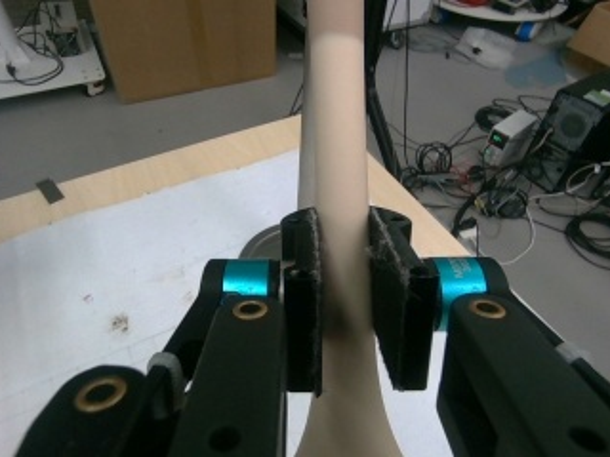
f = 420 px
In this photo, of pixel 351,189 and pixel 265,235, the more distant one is pixel 265,235.
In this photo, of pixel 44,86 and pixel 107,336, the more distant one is pixel 44,86.
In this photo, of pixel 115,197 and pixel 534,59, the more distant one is pixel 534,59.
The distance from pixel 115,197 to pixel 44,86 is 159.7cm.
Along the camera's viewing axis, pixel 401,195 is 59.2cm out.
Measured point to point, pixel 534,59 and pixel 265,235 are 246.8cm apart.
